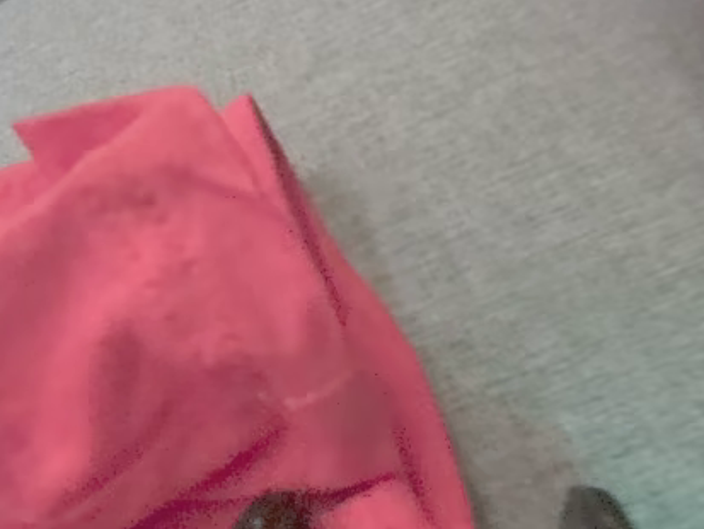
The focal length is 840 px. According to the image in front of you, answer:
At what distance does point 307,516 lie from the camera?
10.0cm

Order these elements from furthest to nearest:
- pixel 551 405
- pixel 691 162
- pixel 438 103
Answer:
1. pixel 438 103
2. pixel 691 162
3. pixel 551 405

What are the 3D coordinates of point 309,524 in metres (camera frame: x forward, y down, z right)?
(0.099, 0.031, -0.005)

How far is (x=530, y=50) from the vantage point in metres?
0.159

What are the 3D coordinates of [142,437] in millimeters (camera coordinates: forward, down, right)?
(99, 20, -25)

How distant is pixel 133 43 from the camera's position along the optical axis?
215 millimetres

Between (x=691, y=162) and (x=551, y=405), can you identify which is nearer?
(x=551, y=405)

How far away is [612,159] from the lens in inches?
5.23

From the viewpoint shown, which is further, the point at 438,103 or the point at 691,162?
the point at 438,103

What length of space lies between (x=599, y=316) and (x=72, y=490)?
71 millimetres

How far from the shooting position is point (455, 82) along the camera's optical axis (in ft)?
0.523

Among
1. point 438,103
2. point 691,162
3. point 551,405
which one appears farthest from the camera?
point 438,103

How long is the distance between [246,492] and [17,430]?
0.028 meters

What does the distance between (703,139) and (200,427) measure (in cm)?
8.6

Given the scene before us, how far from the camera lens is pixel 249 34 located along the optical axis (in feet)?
0.648

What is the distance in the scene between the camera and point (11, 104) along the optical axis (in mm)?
214

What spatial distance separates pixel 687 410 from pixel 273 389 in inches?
1.99

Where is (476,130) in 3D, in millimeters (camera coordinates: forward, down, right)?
(148, -22, 21)

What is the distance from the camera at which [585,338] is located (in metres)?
0.111

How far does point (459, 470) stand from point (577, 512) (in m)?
0.019

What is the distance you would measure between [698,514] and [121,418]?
0.223 ft

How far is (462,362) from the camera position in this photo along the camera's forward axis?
0.115 metres
